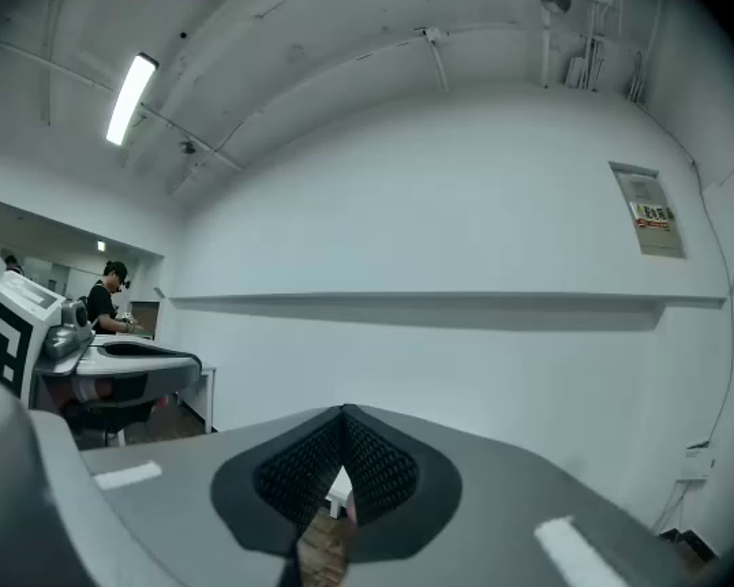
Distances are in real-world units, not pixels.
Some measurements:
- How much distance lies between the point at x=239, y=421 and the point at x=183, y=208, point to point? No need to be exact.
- 3.3 m
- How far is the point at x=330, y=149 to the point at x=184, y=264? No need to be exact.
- 2.4 m
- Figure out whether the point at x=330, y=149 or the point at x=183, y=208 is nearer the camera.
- the point at x=330, y=149
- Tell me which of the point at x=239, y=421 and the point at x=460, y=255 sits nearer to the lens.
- the point at x=460, y=255
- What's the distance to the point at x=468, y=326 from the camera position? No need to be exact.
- 1.0 m
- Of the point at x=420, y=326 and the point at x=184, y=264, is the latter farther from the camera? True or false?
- true
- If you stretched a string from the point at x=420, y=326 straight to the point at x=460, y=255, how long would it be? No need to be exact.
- 0.4 m
